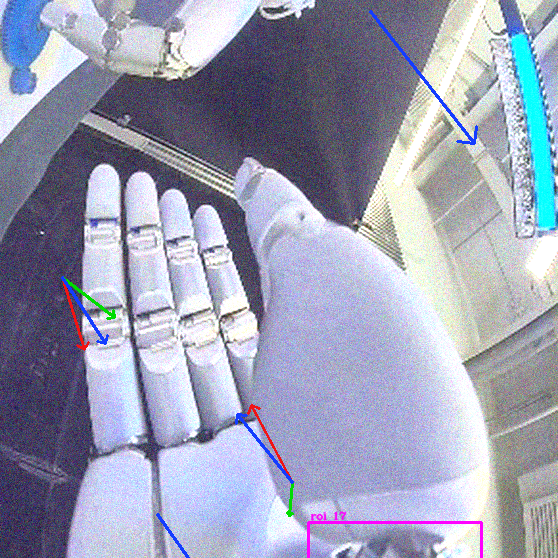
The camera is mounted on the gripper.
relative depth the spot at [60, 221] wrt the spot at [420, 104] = -74.0 in.
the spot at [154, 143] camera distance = 34.2 in.
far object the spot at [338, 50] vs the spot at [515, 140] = The spot at [338, 50].
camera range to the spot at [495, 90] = 74.9 in.
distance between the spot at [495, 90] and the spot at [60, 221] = 142.0 in.
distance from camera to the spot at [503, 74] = 13.9 in.
